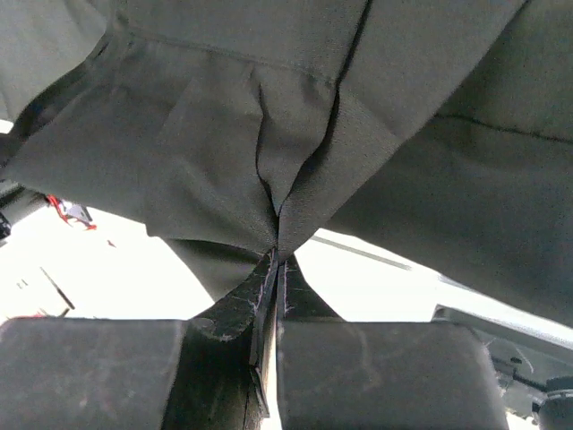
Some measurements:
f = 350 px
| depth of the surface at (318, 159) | 16.7 cm |
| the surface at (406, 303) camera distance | 24.1 cm |
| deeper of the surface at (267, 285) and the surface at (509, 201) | the surface at (509, 201) |
